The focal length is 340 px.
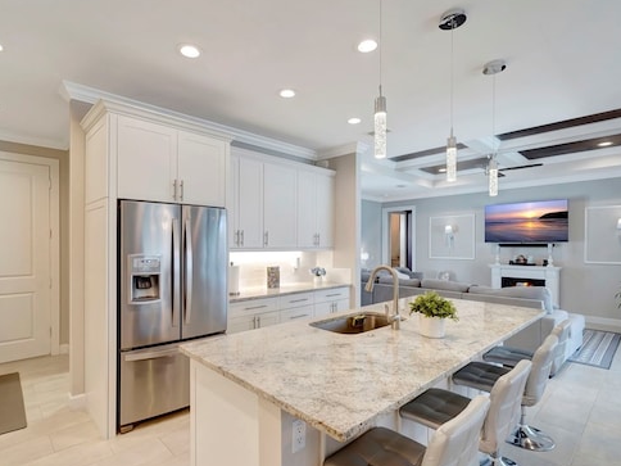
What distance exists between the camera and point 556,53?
8.50 feet

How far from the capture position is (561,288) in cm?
702

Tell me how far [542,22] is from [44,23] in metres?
3.01

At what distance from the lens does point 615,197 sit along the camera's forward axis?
21.5 ft

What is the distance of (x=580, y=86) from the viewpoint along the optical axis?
123 inches

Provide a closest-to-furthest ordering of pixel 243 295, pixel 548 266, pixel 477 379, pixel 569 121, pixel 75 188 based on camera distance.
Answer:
pixel 477 379
pixel 75 188
pixel 243 295
pixel 569 121
pixel 548 266

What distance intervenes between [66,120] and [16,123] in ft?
2.04

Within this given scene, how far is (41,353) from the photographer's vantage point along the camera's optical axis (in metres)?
4.12

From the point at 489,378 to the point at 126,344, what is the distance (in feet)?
8.61

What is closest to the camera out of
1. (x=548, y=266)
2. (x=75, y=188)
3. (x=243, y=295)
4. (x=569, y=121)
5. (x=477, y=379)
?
(x=477, y=379)

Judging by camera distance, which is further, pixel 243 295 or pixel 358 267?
pixel 358 267

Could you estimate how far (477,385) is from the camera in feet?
7.46

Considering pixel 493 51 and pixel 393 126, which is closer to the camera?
pixel 493 51

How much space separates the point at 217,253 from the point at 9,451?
2.07 meters

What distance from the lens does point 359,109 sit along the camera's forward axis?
3.52 m

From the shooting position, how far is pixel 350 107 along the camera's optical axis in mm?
3448

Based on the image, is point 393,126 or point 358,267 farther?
point 358,267

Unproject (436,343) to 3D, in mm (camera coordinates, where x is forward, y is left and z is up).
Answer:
(1948, -688, -614)

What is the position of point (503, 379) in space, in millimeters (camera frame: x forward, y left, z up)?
(1604, -859, -661)

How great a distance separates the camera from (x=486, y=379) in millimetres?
2319

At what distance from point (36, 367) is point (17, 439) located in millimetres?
1666

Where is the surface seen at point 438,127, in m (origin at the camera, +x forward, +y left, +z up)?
(4.13, -1.44, 1.20)

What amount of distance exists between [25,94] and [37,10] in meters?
1.35
